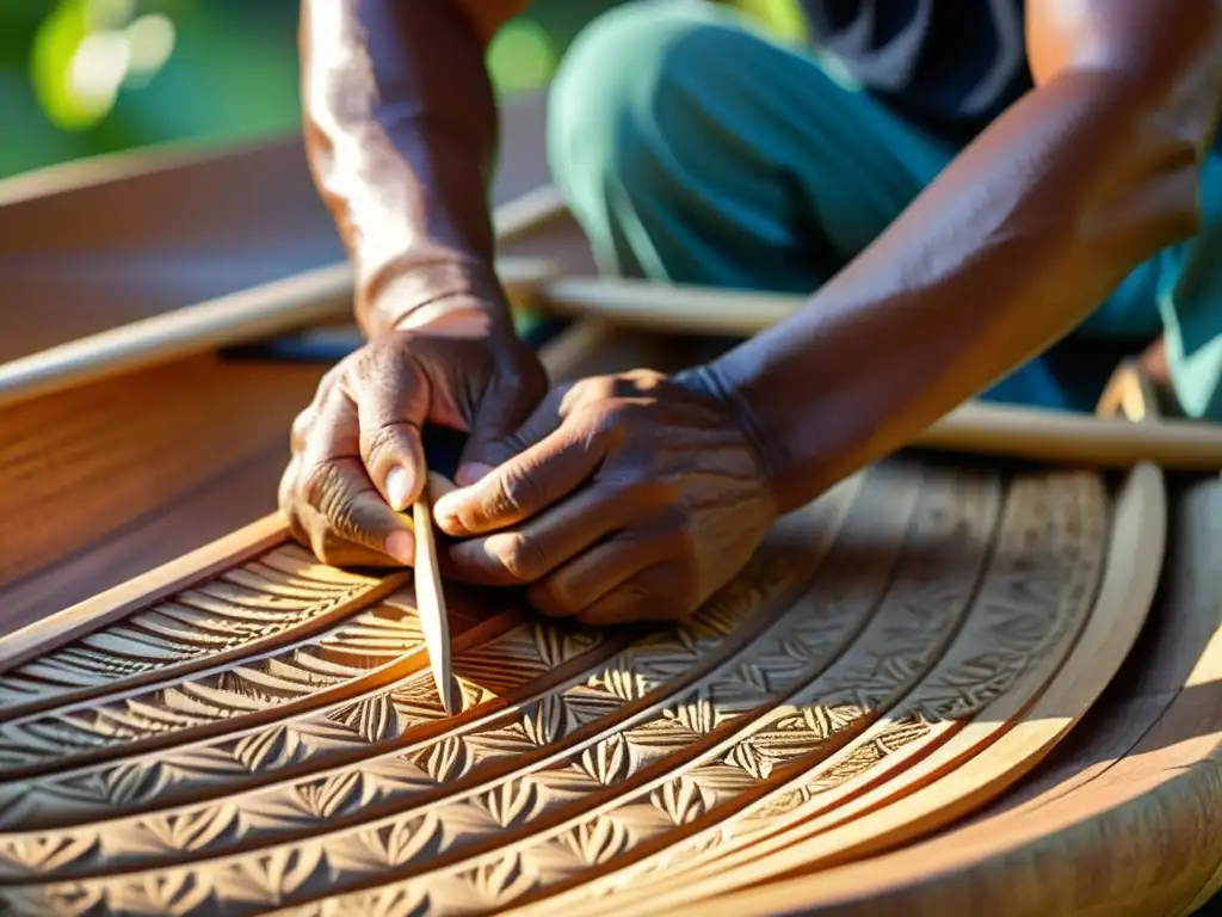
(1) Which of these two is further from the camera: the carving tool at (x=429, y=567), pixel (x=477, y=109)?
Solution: Pixel (x=477, y=109)
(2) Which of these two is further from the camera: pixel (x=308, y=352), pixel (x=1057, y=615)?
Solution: Pixel (x=308, y=352)
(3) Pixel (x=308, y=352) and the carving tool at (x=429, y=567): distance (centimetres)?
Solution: 47 centimetres
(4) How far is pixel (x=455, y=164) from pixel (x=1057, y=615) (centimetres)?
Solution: 50 centimetres
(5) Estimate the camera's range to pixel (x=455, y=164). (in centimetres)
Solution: 125 centimetres
